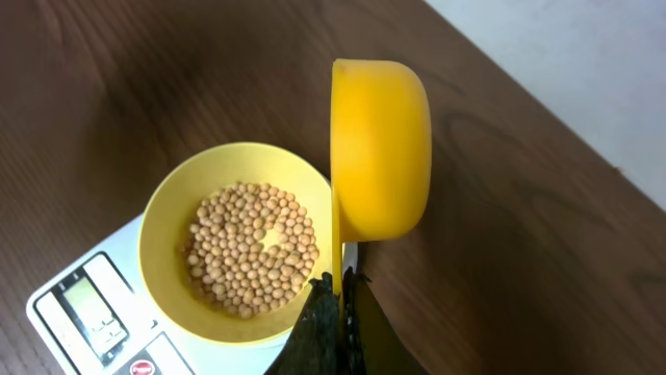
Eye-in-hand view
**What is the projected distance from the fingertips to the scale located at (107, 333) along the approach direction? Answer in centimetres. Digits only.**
9.3

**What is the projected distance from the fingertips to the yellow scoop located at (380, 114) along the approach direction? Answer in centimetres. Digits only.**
2.2

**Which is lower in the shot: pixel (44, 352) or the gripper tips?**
pixel (44, 352)

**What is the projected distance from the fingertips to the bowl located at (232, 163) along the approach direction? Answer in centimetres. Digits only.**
14.3

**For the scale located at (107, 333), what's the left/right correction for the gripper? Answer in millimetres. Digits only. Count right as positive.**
-152

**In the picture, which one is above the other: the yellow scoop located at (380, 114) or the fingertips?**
the yellow scoop located at (380, 114)

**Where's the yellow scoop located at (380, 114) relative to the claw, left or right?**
right

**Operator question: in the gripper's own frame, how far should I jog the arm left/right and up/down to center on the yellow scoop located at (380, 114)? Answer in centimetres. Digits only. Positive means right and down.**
1.4, -5.0

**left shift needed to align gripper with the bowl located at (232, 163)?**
yes

